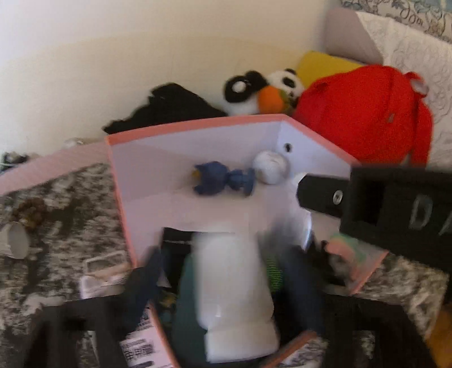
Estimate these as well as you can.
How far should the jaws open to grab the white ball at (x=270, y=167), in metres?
0.074 m
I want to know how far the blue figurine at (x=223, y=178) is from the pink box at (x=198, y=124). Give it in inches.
3.9 in
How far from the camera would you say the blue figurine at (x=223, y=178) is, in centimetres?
33.6 cm
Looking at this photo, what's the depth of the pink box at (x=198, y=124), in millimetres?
294 mm
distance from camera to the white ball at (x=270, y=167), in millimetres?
383 mm
